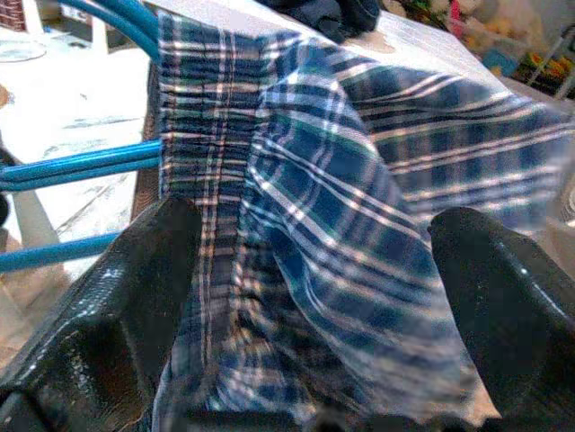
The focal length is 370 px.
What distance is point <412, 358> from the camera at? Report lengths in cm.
The depth is 10.4 centimetres.
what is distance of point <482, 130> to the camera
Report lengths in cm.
It's 11.9 centimetres away.
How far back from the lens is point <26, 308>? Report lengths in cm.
The depth is 86.4 centimetres.
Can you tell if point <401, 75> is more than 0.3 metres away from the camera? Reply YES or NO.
NO
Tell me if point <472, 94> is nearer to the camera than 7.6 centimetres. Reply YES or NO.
NO
